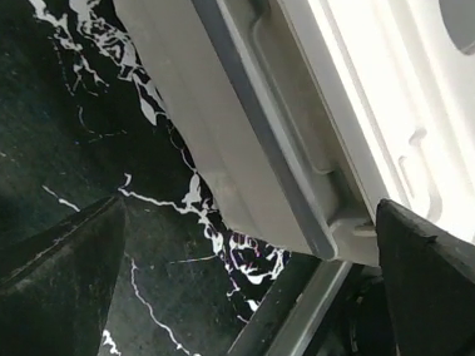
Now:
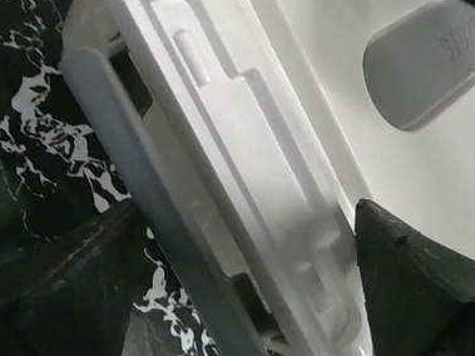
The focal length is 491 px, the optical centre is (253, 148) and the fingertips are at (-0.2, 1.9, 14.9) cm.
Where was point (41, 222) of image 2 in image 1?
[96, 120]
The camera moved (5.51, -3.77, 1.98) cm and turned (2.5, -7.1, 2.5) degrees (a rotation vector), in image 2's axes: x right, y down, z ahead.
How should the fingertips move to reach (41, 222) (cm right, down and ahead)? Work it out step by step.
Match in image 1: (96, 120)
Lens distortion: small
With the camera's turn undone = (96, 120) rotated by (-2.5, 7.1, -2.5) degrees = (160, 147)
Disparity in x = 160 - 41 = 119 px
Pixels from centre = 160 - 253 = -93 px
Depth = (focal length × move right - pixels from centre × move ahead) / disparity = (491 × 5.51 - (-93) × 1.98) / 119 = (2705.41 - (-184.14)) / 119 = 2889.55 / 119 = 24.3 cm
Right of the camera = (x - centre x) × depth / focal length = (41 - 253) × 24.3 / 491 = -10.5 cm
Down from the camera = (y - centre y) × depth / focal length = (222 - 148) × 24.3 / 491 = 3.7 cm
From the fingertips = (right, down, depth) - fingertips = (-10.5, 3.7, 24.3) - (-0.2, 1.9, 14.9) = (-10.3, 1.8, 9.4) cm
Between the fingers? no
